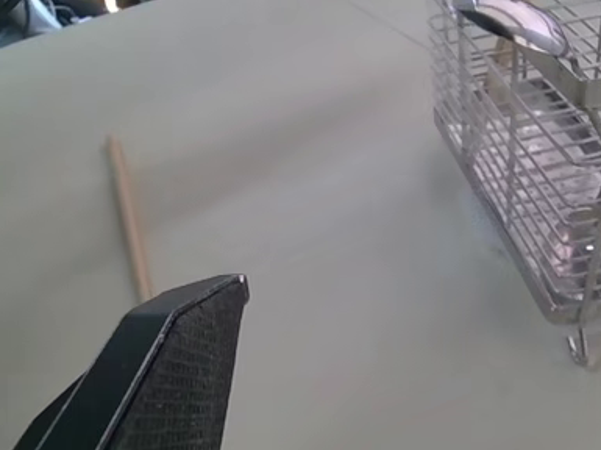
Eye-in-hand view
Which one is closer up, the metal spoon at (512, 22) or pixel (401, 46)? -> The metal spoon at (512, 22).
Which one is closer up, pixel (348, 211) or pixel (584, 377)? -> Pixel (584, 377).
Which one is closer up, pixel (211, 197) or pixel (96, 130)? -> Pixel (211, 197).
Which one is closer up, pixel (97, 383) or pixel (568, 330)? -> Pixel (97, 383).
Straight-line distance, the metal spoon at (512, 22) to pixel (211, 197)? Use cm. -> 25.9 cm.
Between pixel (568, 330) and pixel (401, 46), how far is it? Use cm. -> 34.3 cm.
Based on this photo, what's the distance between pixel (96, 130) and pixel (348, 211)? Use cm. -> 25.6 cm.
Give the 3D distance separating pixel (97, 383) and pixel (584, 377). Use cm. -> 25.4 cm.
